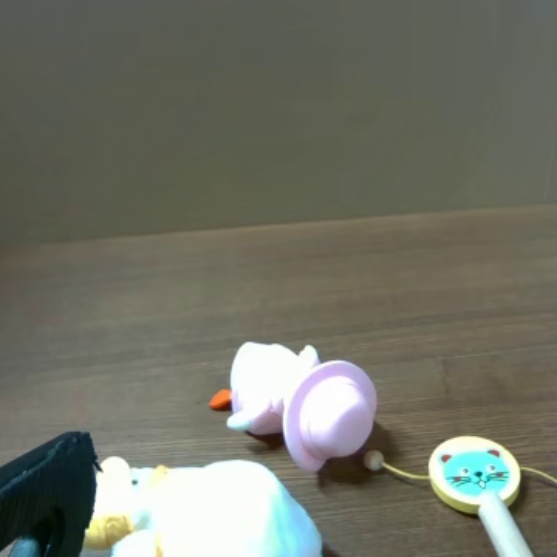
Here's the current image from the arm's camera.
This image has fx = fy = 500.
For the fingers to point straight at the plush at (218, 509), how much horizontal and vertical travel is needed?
5.0 centimeters left and 10.7 centimeters down to line up with the plush at (218, 509).

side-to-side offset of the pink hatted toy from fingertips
It comes to 2.1 centimeters left.

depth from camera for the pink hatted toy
About 28.0 centimeters.

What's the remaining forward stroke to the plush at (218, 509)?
The plush at (218, 509): 7.5 centimeters.

